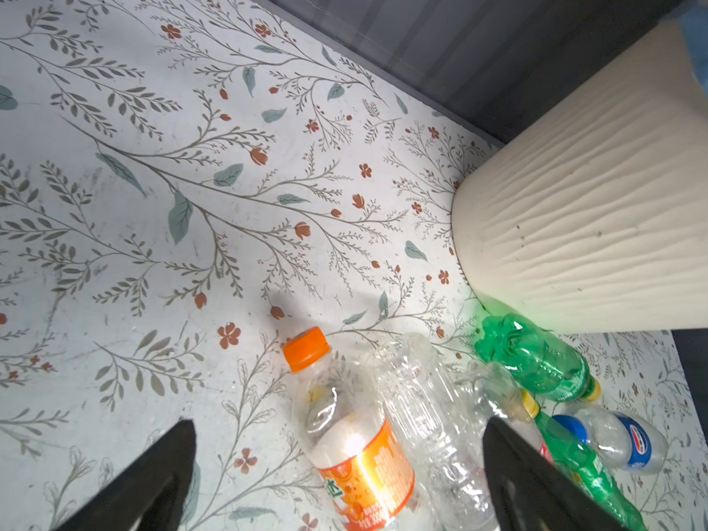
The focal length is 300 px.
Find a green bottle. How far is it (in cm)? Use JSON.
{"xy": [545, 363], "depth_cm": 29.0}
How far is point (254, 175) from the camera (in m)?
0.263
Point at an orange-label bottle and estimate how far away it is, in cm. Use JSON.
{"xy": [371, 482], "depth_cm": 18.0}
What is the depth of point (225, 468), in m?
0.195
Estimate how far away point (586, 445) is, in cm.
27.6
